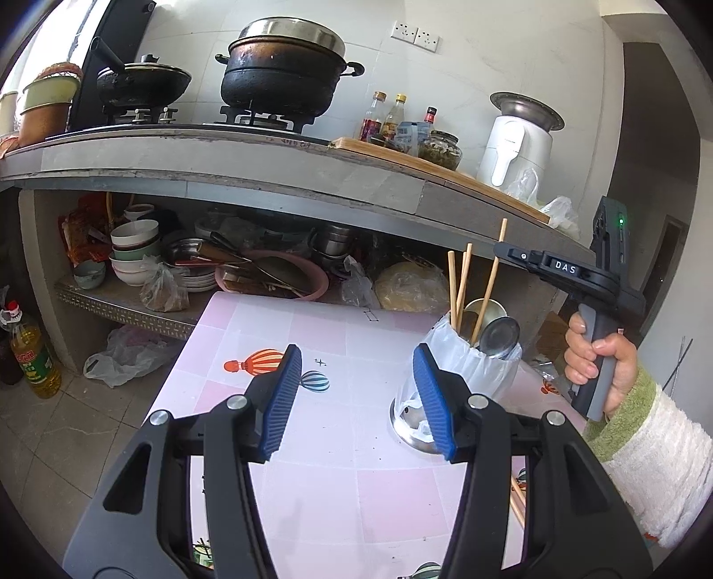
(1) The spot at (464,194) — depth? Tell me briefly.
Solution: From the viewpoint of this photo, the spot at (464,194) is 15.7 inches away.
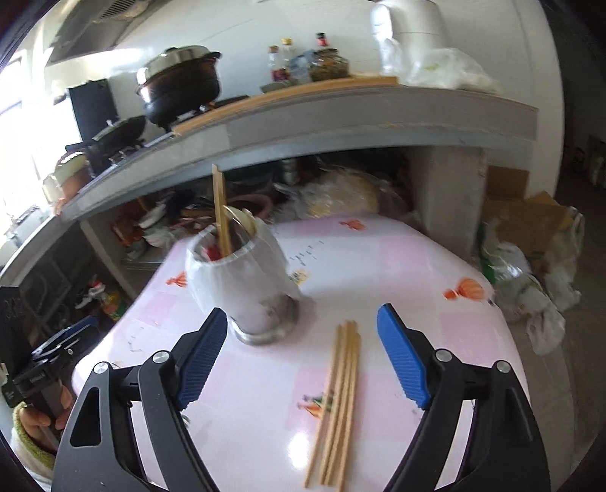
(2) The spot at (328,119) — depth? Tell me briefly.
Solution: From the viewpoint of this photo, the spot at (328,119) is 13.1 inches away.
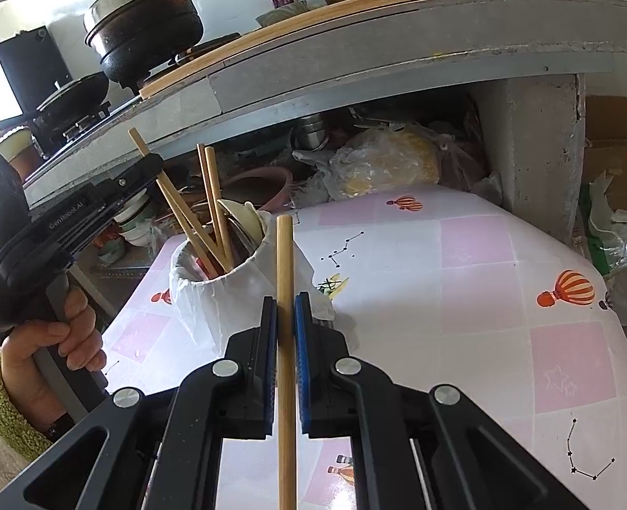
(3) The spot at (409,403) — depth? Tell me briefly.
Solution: From the viewpoint of this photo, the spot at (409,403) is 2.9 inches away.
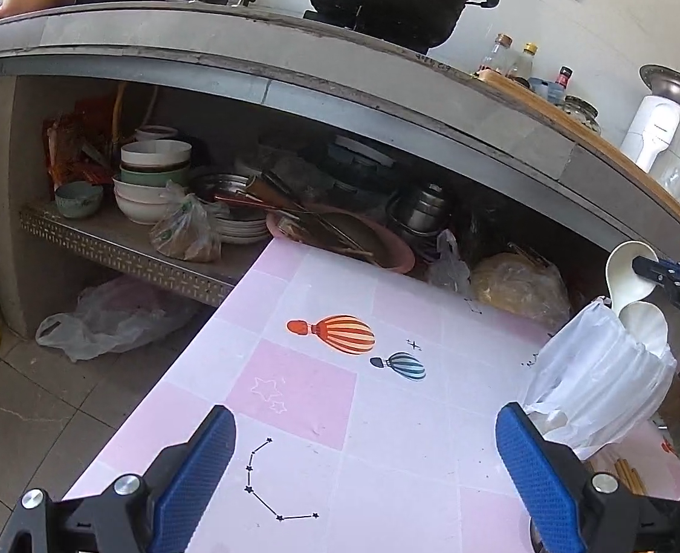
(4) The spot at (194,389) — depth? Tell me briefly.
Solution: From the viewpoint of this photo, the spot at (194,389) is 10.5 inches away.
